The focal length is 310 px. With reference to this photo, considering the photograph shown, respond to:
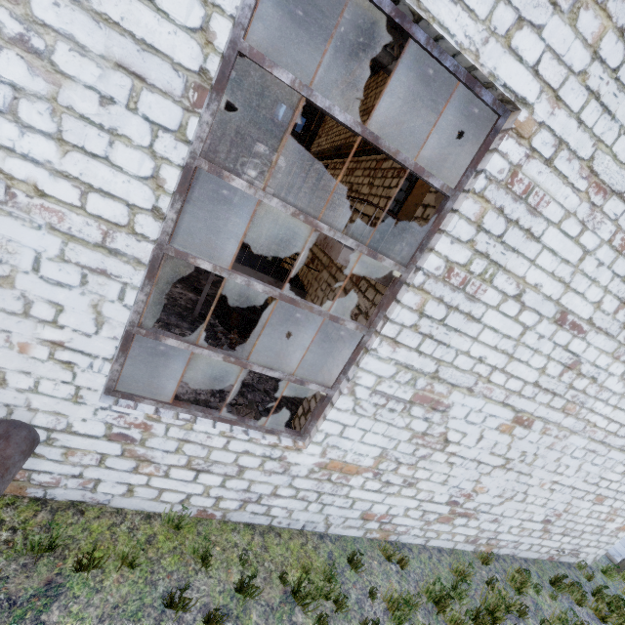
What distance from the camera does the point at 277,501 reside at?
5191 millimetres

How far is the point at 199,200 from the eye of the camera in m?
19.6

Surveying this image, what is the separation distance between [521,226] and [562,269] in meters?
1.06

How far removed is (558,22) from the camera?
312 cm

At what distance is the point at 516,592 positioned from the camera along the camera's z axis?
6793mm

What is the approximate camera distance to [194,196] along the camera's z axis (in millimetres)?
19469

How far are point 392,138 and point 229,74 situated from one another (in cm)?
649

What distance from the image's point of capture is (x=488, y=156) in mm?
3596

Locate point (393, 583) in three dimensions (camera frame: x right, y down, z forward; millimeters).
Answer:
(1440, 4844, 5586)

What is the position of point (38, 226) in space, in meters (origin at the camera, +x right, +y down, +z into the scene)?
(-2.57, -0.81, 2.94)

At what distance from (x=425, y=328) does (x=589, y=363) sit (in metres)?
3.40

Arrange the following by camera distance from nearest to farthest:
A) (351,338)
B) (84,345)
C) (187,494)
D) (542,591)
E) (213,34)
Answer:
(213,34) < (84,345) < (187,494) < (351,338) < (542,591)

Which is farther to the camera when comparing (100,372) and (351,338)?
(351,338)

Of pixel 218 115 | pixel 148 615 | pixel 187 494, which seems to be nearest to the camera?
pixel 148 615

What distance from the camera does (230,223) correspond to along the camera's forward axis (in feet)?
67.4

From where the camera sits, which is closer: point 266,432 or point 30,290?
point 30,290

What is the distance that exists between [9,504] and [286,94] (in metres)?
21.0

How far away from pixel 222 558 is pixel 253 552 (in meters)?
0.52

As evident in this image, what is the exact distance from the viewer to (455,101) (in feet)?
13.0

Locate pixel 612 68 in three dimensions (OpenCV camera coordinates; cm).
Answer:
(328, -266, 341)

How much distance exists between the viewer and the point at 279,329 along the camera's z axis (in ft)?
33.8

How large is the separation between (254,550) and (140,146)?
5.71 meters
